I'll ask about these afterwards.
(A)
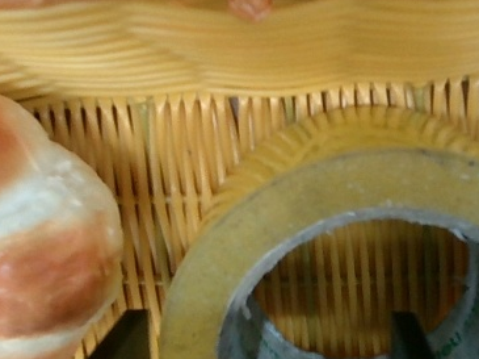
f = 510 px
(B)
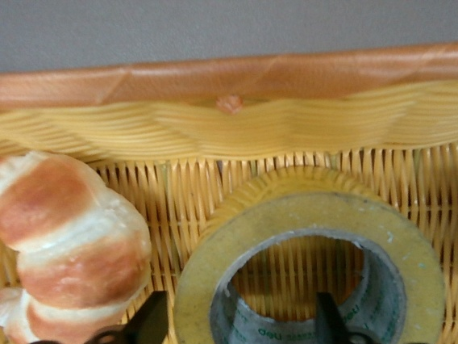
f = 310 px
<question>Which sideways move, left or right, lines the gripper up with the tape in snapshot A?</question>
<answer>right</answer>
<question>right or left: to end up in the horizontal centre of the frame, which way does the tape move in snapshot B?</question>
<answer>left</answer>
